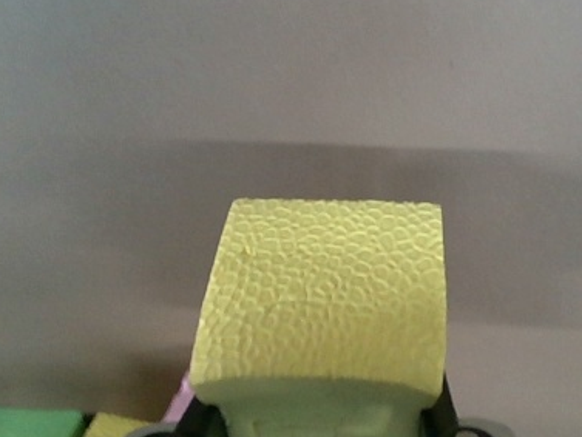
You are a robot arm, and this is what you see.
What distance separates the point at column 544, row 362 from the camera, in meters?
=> around 0.258 meters
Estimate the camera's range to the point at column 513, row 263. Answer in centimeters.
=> around 23.5 centimeters
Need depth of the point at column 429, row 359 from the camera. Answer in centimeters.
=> around 13.1 centimeters
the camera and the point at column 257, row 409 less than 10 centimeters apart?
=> no
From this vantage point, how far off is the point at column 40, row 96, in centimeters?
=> around 23.7 centimeters
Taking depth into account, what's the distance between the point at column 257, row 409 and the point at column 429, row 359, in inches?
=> around 1.6 inches
